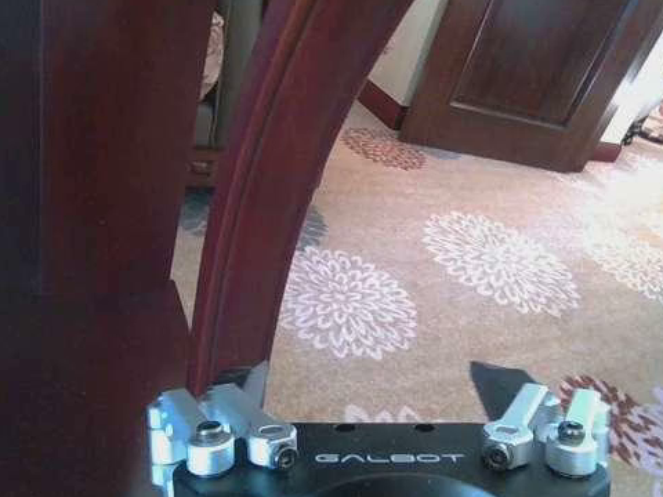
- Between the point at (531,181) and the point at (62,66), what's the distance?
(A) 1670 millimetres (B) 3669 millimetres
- (A)
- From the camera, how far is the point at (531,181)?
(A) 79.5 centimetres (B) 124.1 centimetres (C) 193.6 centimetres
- (C)
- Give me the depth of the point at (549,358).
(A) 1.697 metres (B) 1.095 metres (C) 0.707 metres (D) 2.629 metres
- (B)
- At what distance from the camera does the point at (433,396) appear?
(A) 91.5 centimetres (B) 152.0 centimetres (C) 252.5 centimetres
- (A)
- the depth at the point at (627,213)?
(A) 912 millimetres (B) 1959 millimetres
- (B)
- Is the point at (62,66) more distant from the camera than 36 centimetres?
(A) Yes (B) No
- (A)
